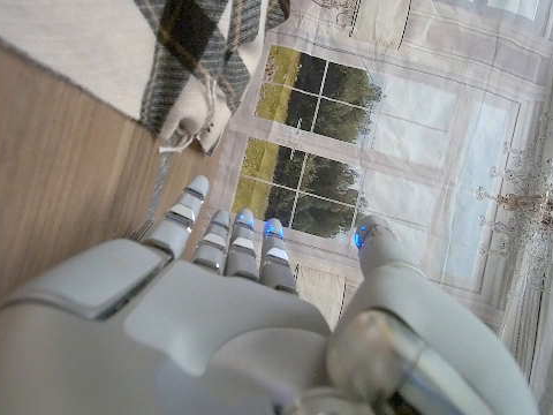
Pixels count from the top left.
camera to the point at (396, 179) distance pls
55.5 cm

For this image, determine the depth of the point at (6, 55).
9.7 cm

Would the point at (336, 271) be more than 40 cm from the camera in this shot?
yes

